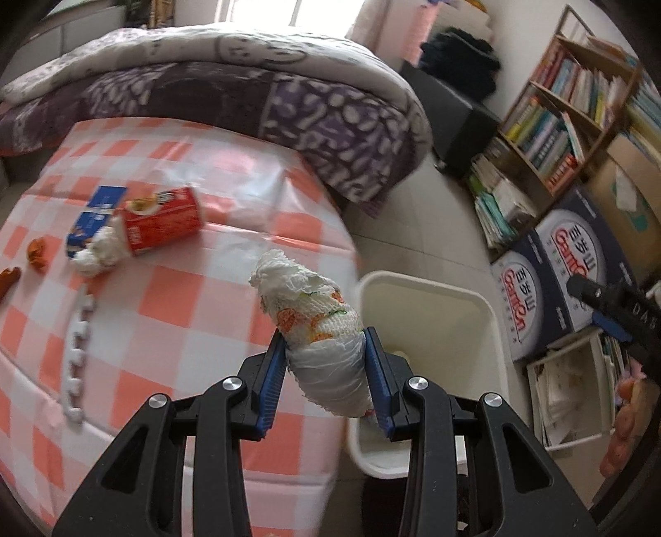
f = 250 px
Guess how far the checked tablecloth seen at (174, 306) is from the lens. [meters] 0.213 m.
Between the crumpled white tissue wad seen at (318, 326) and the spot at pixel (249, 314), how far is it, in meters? 0.146 m.
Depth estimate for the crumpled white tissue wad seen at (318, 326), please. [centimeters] 10.4 cm.
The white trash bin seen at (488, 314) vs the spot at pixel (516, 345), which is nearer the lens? The white trash bin seen at (488, 314).
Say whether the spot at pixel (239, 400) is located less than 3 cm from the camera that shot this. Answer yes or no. No.
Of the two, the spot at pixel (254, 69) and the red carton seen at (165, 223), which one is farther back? The spot at pixel (254, 69).
